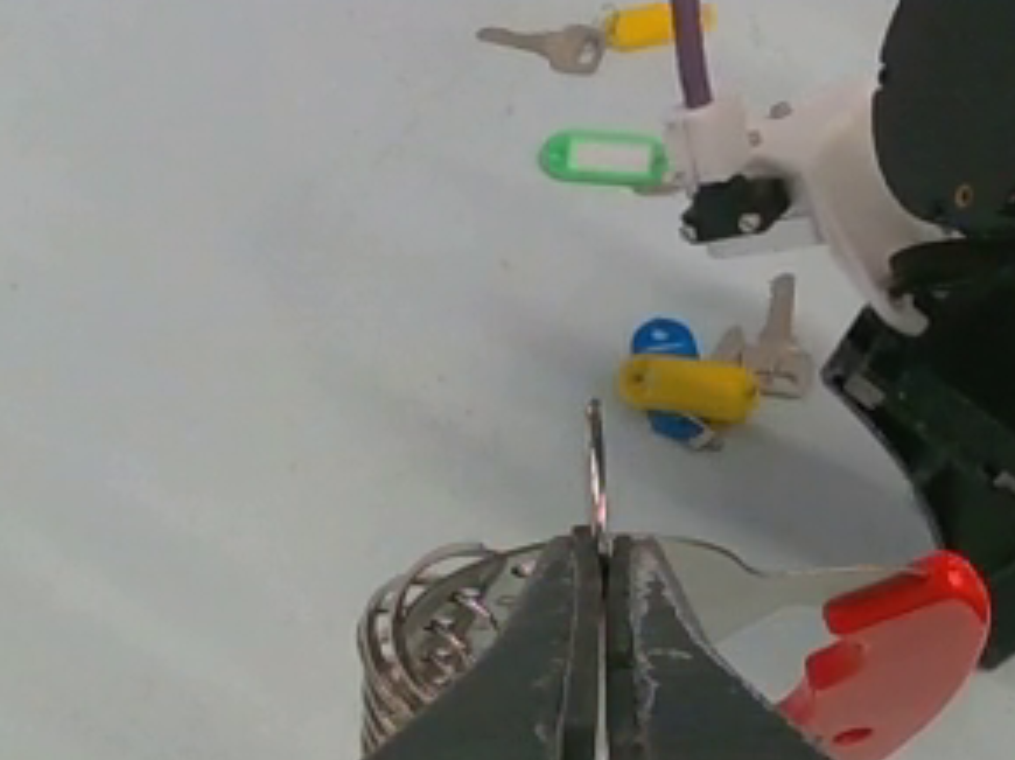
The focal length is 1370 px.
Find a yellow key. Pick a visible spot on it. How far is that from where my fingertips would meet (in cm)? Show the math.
Where the fingertips would meet: at (600, 569), depth ≈ 14.9 cm
Yellow key: at (719, 394), depth ≈ 45.9 cm
Ahead = object depth - fingertip depth = 45.9 - 14.9 = 31.0 cm
Right of the fingertips ≈ 3.6 cm
Down from the fingertips ≈ -2.2 cm
Distance = √(ahead² + right² + down²) = √(31.0² + 3.6² + (-2.2)²) = 31.3 cm
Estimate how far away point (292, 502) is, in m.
0.44
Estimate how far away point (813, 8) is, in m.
0.57
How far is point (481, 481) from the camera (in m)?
0.45
